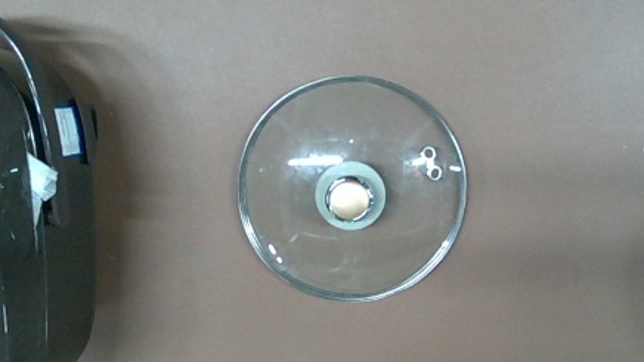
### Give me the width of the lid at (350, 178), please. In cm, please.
about 23.9cm

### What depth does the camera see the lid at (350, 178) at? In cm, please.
about 56.0cm

